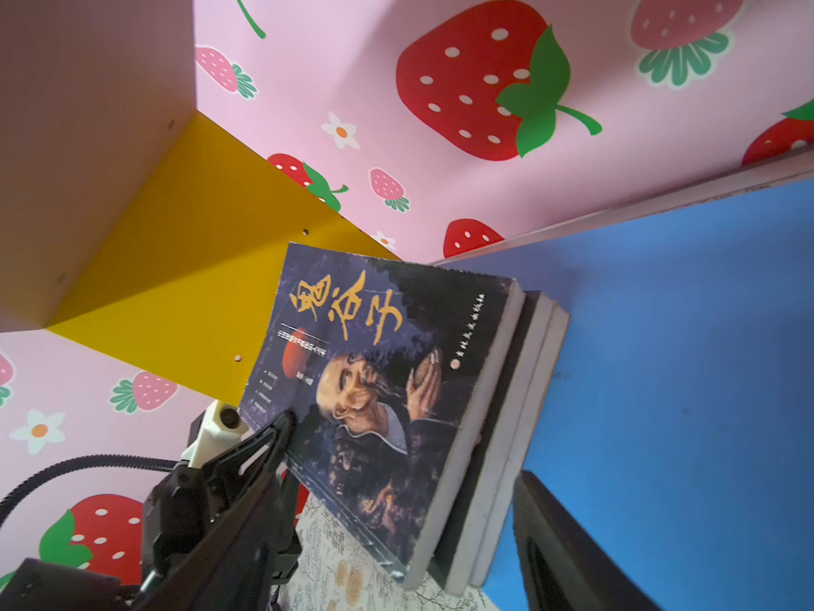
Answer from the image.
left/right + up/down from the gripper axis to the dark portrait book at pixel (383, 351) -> left by 6 mm / down by 32 mm
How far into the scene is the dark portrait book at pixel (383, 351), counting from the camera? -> 206 mm
